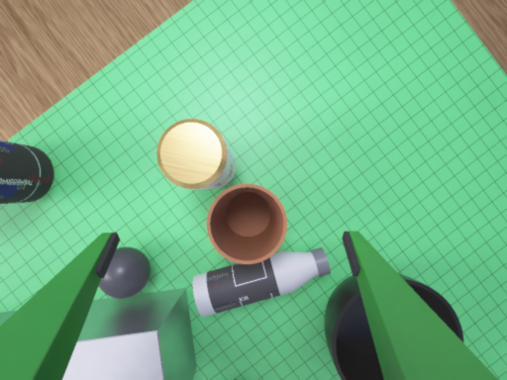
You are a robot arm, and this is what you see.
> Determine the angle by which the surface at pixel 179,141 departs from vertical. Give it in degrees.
90 deg.
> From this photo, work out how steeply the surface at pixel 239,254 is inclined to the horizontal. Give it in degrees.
87 deg.
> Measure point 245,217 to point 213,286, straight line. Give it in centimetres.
8.5 centimetres.
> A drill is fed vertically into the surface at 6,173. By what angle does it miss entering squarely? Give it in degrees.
90 deg.
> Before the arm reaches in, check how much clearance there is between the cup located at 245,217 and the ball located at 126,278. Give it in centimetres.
8.9 centimetres.
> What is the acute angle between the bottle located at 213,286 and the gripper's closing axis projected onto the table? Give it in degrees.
15 deg.
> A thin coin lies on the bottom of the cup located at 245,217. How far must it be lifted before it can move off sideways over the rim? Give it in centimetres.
9.8 centimetres.
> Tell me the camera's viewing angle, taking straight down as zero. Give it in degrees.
0 deg.
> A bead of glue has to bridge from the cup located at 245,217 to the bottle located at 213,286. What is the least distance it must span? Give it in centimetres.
1.8 centimetres.
